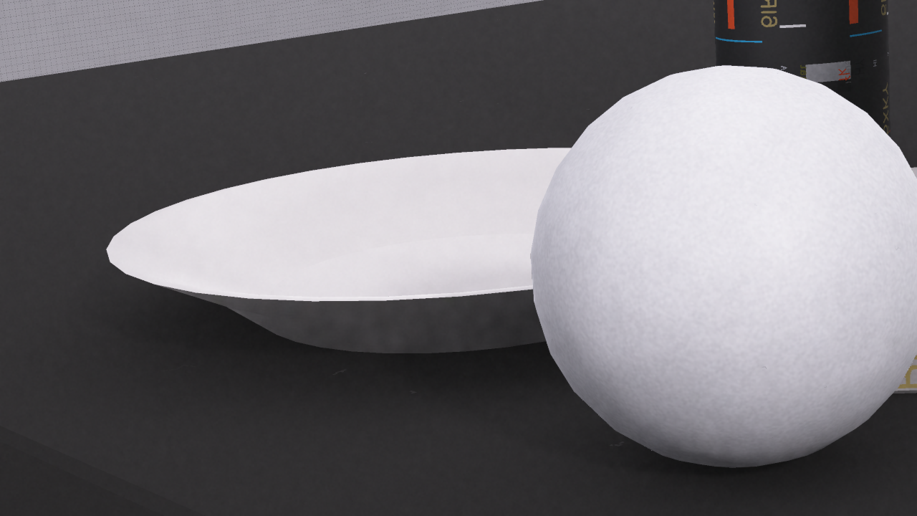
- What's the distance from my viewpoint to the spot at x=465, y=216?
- 45.7 cm.
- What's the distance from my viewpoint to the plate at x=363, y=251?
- 44.1 cm.
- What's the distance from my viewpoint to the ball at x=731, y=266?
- 24.0 cm.
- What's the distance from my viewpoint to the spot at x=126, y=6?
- 300.4 cm.
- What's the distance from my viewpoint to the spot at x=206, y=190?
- 57.4 cm.
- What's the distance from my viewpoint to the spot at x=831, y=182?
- 24.4 cm.
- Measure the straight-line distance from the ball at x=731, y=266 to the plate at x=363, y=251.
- 21.1 cm.
